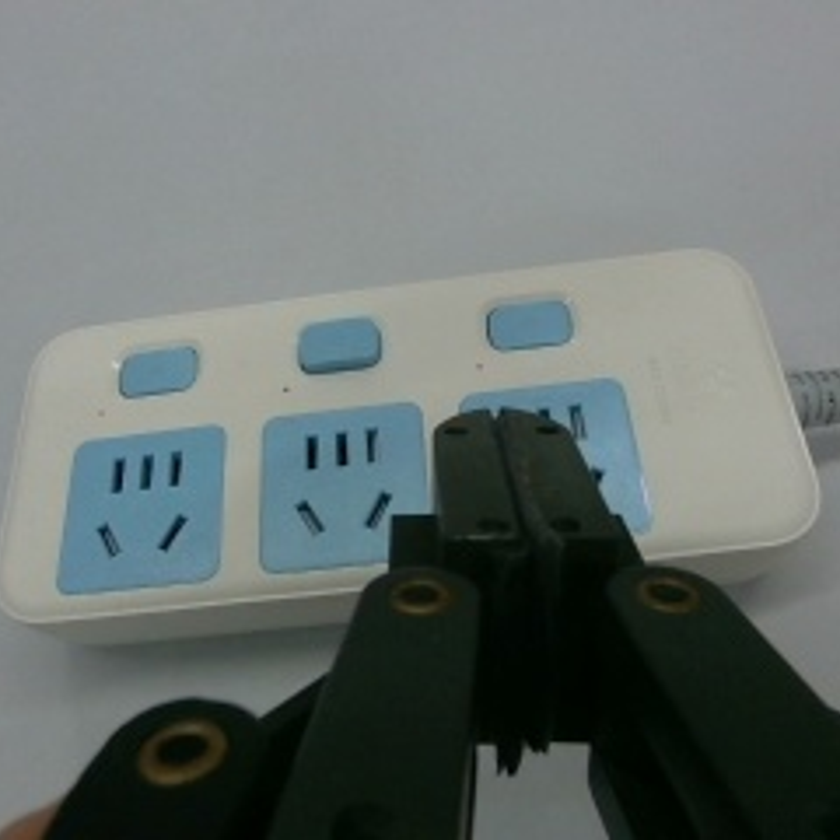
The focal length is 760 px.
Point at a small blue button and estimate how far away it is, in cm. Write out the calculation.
Location: (337, 344)
Endpoints: (299, 346), (379, 346)
Apparent span = 379 - 299 = 80 px
Actual span: about 1.8 cm
Distance = focal length * actual span / apparent span = 760 * 1.8 / 80 = 17.1 cm
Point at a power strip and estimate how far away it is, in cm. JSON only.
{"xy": [218, 467], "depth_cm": 15.9}
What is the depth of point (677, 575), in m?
0.076
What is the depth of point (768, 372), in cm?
15.6
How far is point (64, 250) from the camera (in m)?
0.230
